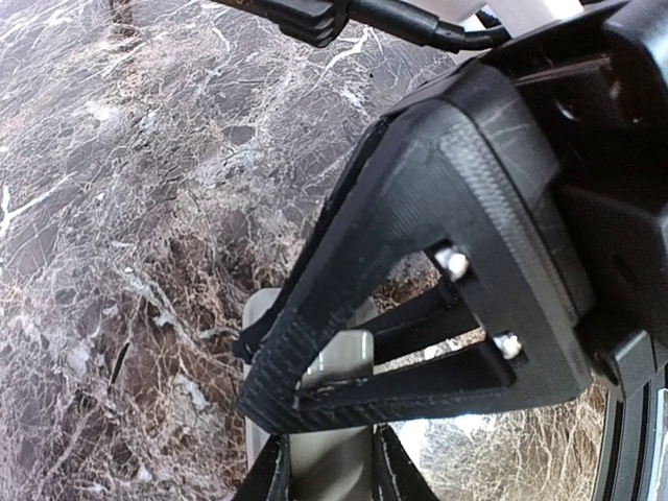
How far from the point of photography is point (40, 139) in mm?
159

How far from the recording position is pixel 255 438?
112 millimetres

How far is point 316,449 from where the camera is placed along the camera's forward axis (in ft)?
0.277

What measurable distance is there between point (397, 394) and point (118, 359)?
0.106 m

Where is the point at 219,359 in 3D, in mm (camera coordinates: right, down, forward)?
(-39, 40, 126)

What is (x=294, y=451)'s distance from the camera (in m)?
0.082

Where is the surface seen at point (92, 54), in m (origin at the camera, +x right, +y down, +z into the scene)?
(-0.175, -0.149, 0.202)

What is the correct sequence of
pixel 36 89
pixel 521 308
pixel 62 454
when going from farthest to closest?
pixel 36 89
pixel 62 454
pixel 521 308

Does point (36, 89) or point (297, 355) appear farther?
point (36, 89)

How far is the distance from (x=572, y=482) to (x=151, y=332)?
203mm

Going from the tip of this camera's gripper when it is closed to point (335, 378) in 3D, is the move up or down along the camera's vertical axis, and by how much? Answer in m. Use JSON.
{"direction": "up", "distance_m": 0.021}

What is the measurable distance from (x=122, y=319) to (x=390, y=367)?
109 millimetres

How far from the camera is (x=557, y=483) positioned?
11.8cm

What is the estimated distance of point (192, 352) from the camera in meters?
0.126

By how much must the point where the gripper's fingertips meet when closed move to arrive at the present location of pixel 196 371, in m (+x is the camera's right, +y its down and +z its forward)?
(-0.050, -0.010, 0.030)

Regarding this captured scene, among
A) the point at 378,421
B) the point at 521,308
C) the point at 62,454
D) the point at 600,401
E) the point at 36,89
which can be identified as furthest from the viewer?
the point at 36,89

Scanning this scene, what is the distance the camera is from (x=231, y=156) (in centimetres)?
17.3

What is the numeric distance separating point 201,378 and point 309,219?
0.083 meters

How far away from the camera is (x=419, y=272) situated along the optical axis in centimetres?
15.8

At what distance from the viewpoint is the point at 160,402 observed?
0.114m

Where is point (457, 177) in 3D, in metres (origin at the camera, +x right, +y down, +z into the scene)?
(0.018, -0.010, 0.045)

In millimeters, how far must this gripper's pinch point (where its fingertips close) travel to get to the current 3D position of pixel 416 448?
49

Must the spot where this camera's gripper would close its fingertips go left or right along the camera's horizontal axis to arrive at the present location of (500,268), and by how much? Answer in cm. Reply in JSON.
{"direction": "right", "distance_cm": 2.4}

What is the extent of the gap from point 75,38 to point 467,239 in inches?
13.14

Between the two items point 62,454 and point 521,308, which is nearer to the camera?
point 521,308

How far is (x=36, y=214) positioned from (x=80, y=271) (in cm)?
4.8

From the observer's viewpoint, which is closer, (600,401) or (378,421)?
(378,421)
